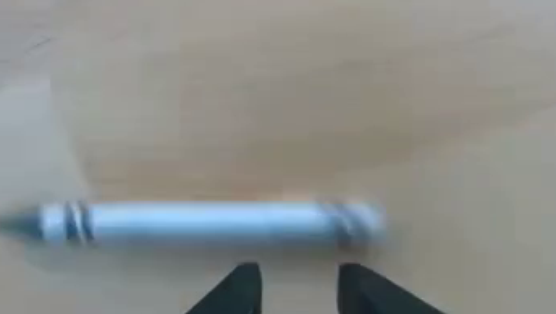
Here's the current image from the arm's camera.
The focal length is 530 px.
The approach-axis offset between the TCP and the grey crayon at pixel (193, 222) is 1.8 centimeters.
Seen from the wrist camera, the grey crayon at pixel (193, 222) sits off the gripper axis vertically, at 0.8 centimeters up.
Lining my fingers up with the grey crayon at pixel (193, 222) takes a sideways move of 2.6 centimeters left.
